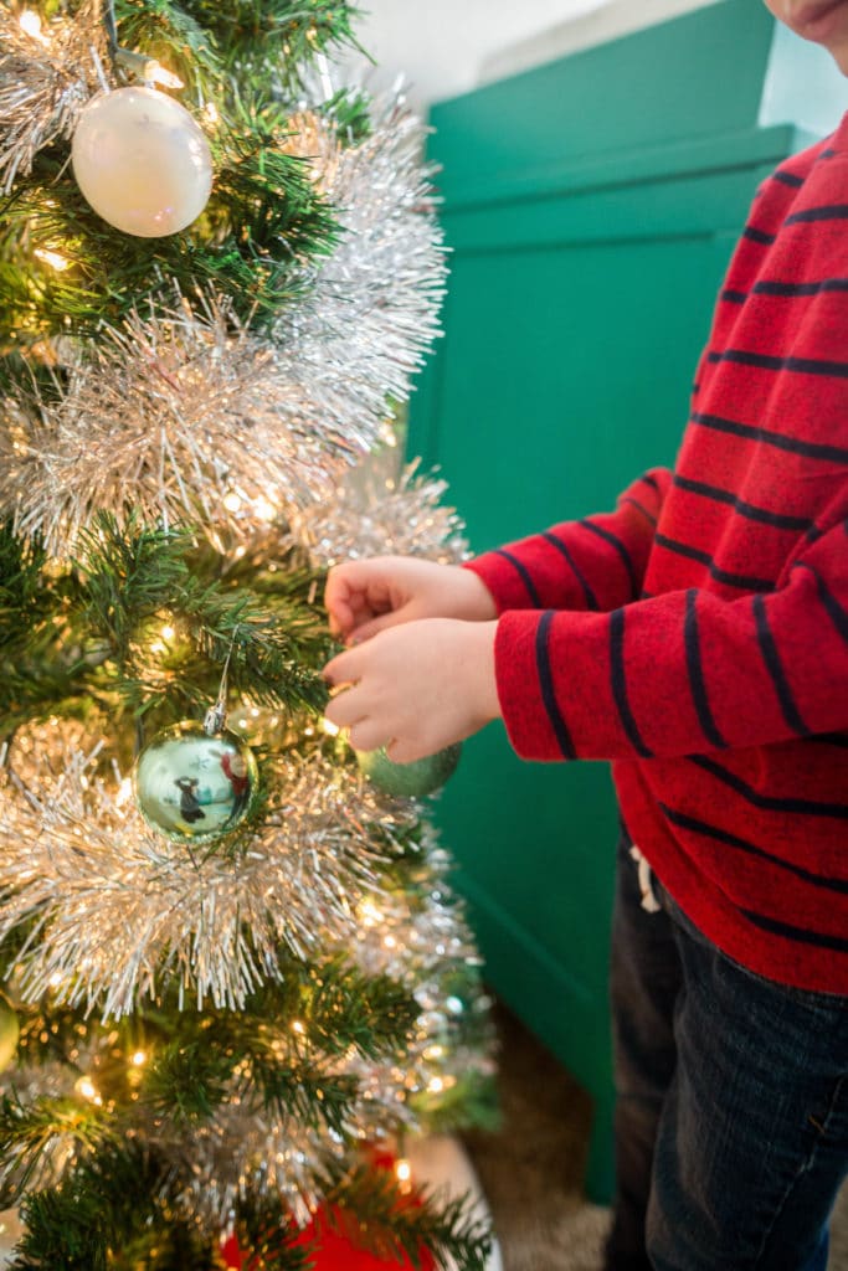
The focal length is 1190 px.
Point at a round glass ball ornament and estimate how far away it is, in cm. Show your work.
Position in the image: (142, 161)
Edges: (99, 94), (183, 227)
Span in pixels = sqrt((183 - 99)^2 + (227 - 94)^2) = 157 px
Physical span ≈ 6.9 cm
Distance = focal length * physical span / span in pixels = 1190 * 6.9 / 157 = 52.3 cm
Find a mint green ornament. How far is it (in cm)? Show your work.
Position in the image: (195, 782)
Edges: (137, 792), (257, 772)
Span in pixels = sqrt((257 - 137)^2 + (792 - 772)^2) = 122 px
Physical span ≈ 5.9 cm
Distance = focal length * physical span / span in pixels = 1190 * 5.9 / 122 = 57.5 cm
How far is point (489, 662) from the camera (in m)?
0.557
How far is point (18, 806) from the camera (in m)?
0.617
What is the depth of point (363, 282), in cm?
66.2
